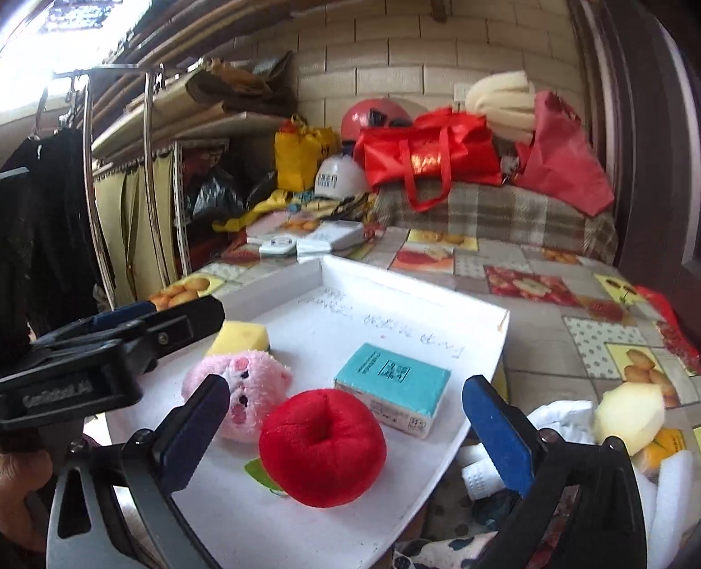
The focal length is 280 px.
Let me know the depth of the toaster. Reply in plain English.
I don't see a toaster.
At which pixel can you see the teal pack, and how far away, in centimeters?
[394, 387], 17.1cm
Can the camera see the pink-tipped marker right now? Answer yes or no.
No.
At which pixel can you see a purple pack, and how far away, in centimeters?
This image doesn't seem to have a purple pack in it.
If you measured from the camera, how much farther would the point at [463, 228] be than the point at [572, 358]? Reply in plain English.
The point at [463, 228] is more remote from the camera than the point at [572, 358] by 48.0cm.
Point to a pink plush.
[244, 391]
